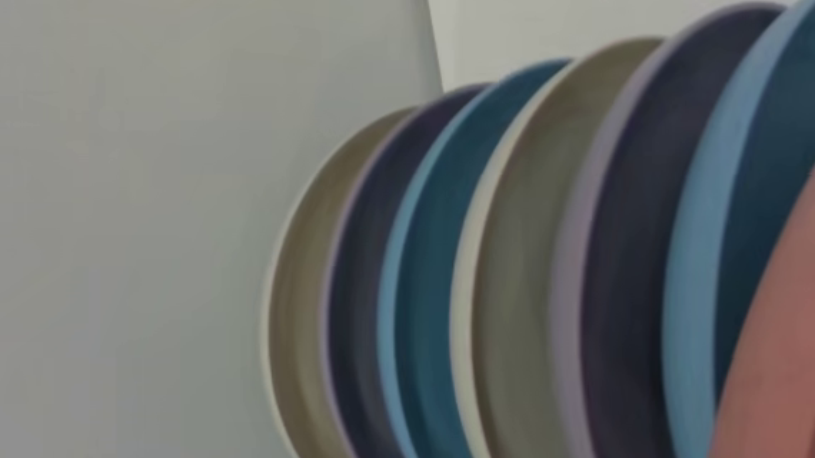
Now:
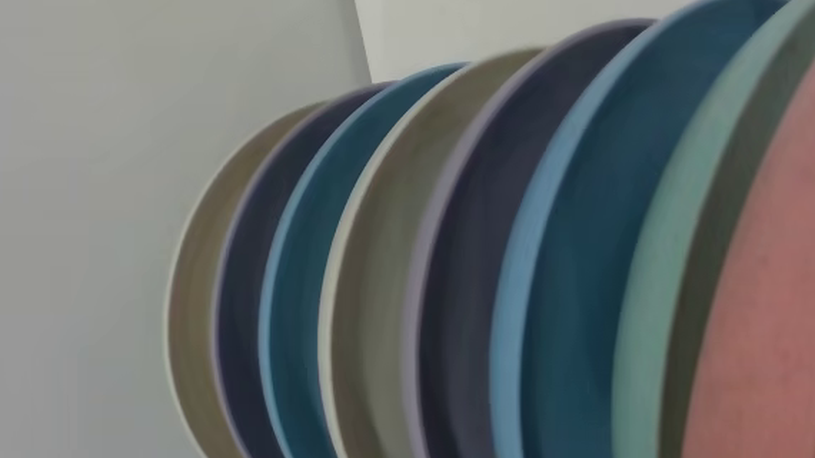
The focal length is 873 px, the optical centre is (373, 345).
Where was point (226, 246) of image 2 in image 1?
[334, 248]
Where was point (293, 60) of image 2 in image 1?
[362, 70]
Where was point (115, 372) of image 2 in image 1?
[187, 386]
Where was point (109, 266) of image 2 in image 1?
[182, 276]
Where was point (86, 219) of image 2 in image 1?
[160, 227]
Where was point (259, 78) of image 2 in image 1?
[329, 87]
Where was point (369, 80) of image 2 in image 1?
[436, 92]
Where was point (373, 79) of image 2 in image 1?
[442, 90]
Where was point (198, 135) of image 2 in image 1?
[269, 143]
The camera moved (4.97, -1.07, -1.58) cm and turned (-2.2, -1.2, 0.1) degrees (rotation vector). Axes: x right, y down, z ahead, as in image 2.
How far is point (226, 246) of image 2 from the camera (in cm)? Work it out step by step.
Match in image 1: (334, 248)
Lens distortion: small
Corrected for the turn = (334, 248) rotated by (2.2, 1.2, -0.1) degrees = (352, 214)
Shift in x = 352 - 226 = 126 px
Pixels from centre = 352 - 373 = -21 px
Depth = (focal length * move right - pixels from centre * move ahead) / shift = (873 * 4.97 - (-21) * (-1.58)) / 126 = (4338.81 - 33.18) / 126 = 4305.63 / 126 = 34.2 cm
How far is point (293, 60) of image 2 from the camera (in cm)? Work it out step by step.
Match in image 1: (362, 70)
Lens distortion: small
Corrected for the turn = (362, 70) rotated by (2.2, 1.2, -0.1) degrees = (380, 33)
Shift in x = 380 - 293 = 87 px
Pixels from centre = 380 - 373 = 7 px
Depth = (focal length * move right - pixels from centre * move ahead) / shift = (873 * 4.97 - 7 * (-1.58)) / 87 = (4338.81 - (-11.06)) / 87 = 4349.87 / 87 = 50.0 cm
